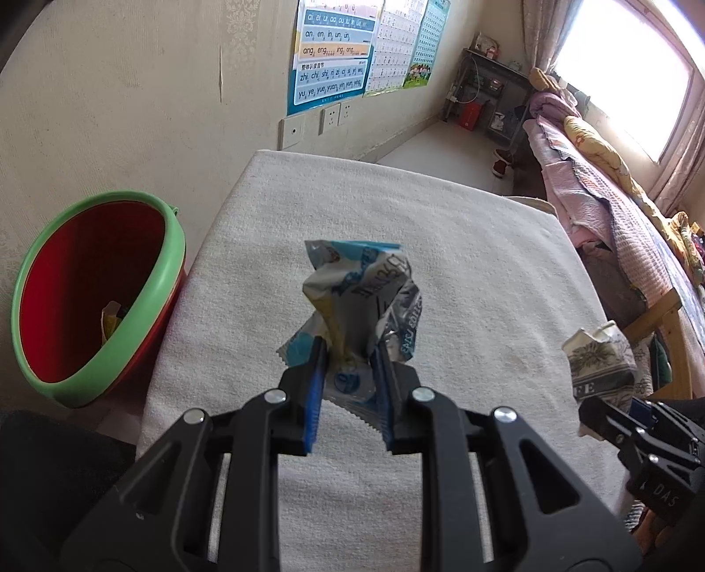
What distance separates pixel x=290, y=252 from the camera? Pixel x=290, y=252 sits about 0.243 metres away.
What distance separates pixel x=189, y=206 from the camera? Pixel x=189, y=206 sits about 0.483 metres away.
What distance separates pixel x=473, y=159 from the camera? Pixel x=473, y=159 sits about 1.598 metres away.
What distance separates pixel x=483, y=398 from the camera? Pixel x=483, y=398 sits about 0.188 metres away.
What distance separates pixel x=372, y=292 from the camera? Pixel x=372, y=292 sits about 0.098 metres away.
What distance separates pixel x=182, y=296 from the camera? Pixel x=182, y=296 sits about 0.198 metres away.
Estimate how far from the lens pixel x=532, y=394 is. Pixel x=532, y=394 sits about 0.193 metres away.
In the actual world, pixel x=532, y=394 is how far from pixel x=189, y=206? Around 0.642 metres, point to point.
